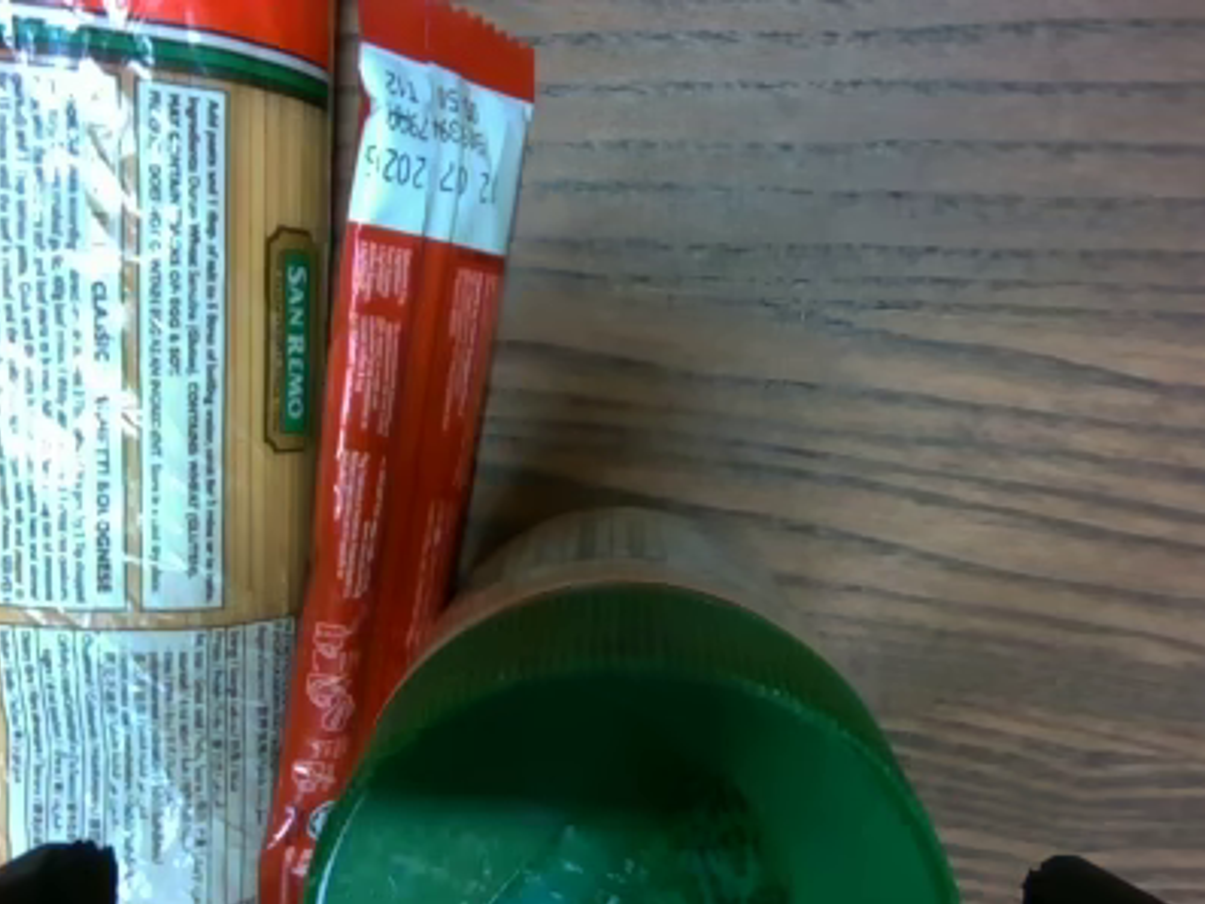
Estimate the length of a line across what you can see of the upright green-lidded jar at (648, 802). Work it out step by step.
Real size ≈ 5.5 cm
Edges: (338, 802), (918, 802)
Size in the image = 918 − 338 = 580 px
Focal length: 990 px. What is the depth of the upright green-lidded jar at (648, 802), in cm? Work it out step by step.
Distance = focal length × real size ÷ size in the image = 990 × 5.5 ÷ 580 = 9.4 cm
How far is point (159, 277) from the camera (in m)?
0.136
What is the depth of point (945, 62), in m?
0.155
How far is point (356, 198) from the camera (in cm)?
14.2
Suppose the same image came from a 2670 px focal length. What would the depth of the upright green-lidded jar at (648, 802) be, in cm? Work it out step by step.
Distance = focal length × real size ÷ size in the image = 2670 × 5.5 ÷ 580 = 25.3 cm
